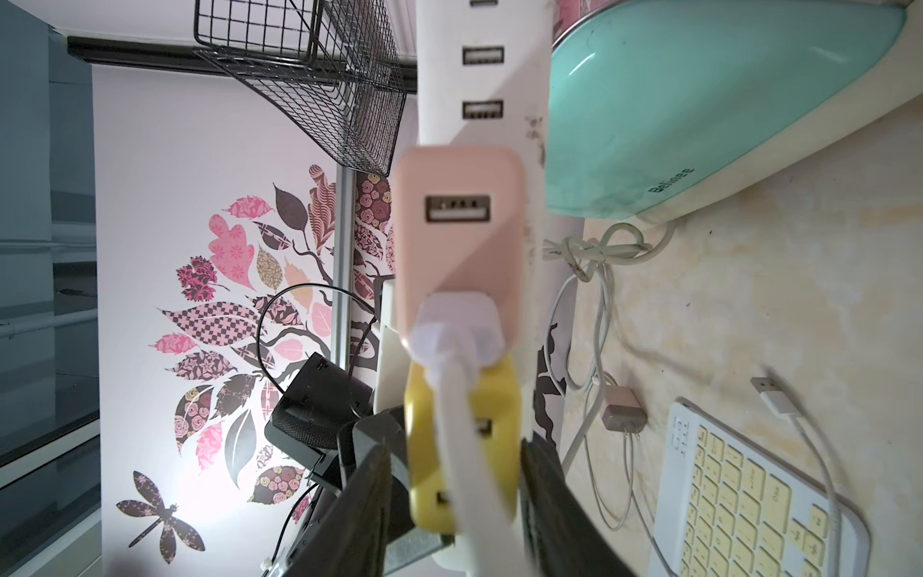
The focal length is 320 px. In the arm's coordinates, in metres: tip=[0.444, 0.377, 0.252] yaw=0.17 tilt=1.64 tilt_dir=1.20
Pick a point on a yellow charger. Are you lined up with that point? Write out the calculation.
Yellow charger: pixel (499, 425)
Where the gripper would land if lowered vertically: right of the picture
Offset right in the picture ≈ 0.020 m (measured in the arm's xy plane; from this camera angle, the point appears left of the landing spot)
Offset up in the picture ≈ -0.028 m
Picture right, in the arm's axes = (cos(yaw), sin(yaw)) = (cos(0.17), sin(0.17)) = (0.986, 0.169)
Picture up, in the arm's axes = (-sin(yaw), cos(yaw)) = (-0.169, 0.986)
Move = offset right · picture right + offset up · picture up = 0.020 · (0.986, 0.169) + (-0.028) · (-0.169, 0.986) = (0.024, -0.024) m
New position = tip + move = (0.444, 0.377) + (0.024, -0.024) = (0.468, 0.353) m
Length of the move = √(0.024² + (-0.024)²) = 0.034 m
Lined up (within 0.02 m)? 0.034 ≥ 0.02, so no
